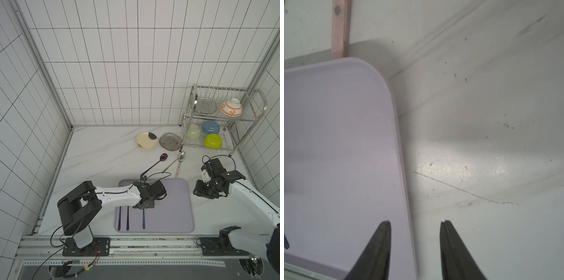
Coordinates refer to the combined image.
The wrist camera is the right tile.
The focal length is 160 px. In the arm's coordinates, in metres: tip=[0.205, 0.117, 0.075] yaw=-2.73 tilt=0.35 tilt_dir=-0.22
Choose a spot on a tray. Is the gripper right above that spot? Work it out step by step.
Tray: pixel (343, 145)
Going straight down, the gripper lands at: (436, 179)
Error right in the picture ~ -0.099 m
Error up in the picture ~ 0.025 m
Picture right, in the arm's axes = (cos(yaw), sin(yaw)) = (cos(-2.73), sin(-2.73)) = (-0.916, -0.400)
Picture up, in the arm's axes = (-sin(yaw), cos(yaw)) = (0.400, -0.916)
Move = error right * picture right + error up * picture up = -0.099 * (-0.916, -0.400) + 0.025 * (0.400, -0.916) = (0.101, 0.017) m
Target = tip + move = (0.205, 0.117) + (0.101, 0.017) = (0.306, 0.134) m
Length of the move = sqrt(0.101**2 + 0.017**2) = 0.102 m
Lined up (within 0.02 m)? 0.102 >= 0.02, so no
